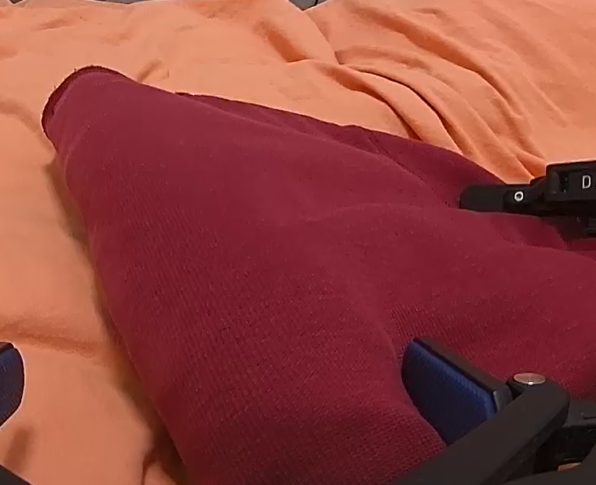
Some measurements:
**Question:** What's the distance from my viewpoint to the spot at (340, 433) in inches? Answer in JSON.
**Answer:** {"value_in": 4.7}

**Question:** Is the spot at (352, 90) out past 30 inches from the camera? Answer in JSON.
**Answer:** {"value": false}

**Question:** How far is the spot at (352, 90) located from the spot at (206, 10) in inches? Answer in JSON.
**Answer:** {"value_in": 10.9}

**Question:** what is the distance from camera to the spot at (206, 10) minus the distance to the spot at (565, 61)
Answer in inches. Answer in JSON.
**Answer:** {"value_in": 4.1}

**Question:** Please report the distance between the lens and the spot at (177, 394). Answer in inches. Answer in JSON.
**Answer:** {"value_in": 5.5}

